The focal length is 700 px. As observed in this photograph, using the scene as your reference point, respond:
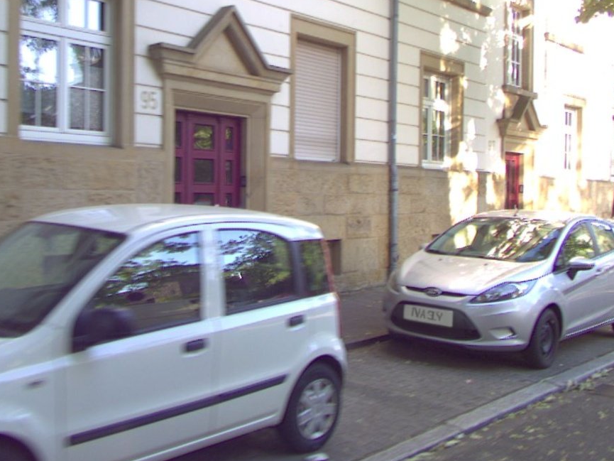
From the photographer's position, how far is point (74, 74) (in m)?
7.43

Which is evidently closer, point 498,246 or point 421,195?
point 498,246

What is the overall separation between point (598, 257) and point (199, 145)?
4.70m

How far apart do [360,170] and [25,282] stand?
8.17m

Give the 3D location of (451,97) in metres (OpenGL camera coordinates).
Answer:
(2.64, 2.41, -13.78)

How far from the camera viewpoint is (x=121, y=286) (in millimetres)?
4524

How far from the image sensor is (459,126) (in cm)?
1373

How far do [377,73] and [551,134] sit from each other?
6.87 meters

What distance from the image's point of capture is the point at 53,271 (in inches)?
133

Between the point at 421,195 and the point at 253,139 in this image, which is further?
the point at 421,195

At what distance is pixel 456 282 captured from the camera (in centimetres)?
717

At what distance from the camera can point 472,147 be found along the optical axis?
14077mm

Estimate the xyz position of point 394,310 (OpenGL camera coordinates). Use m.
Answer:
(0.84, -0.76, -7.36)

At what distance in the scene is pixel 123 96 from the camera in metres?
7.63

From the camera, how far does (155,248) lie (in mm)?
3663

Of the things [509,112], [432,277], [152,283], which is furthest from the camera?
[509,112]

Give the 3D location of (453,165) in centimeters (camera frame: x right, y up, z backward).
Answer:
(269, 118, -1379)

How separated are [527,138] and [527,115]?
471 millimetres

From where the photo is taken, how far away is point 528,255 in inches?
304

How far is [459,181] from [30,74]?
8.55m

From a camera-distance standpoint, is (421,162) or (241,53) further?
(421,162)

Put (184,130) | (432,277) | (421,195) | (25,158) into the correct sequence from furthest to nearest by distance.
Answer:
(421,195)
(184,130)
(432,277)
(25,158)

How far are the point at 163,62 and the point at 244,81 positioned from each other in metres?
1.36
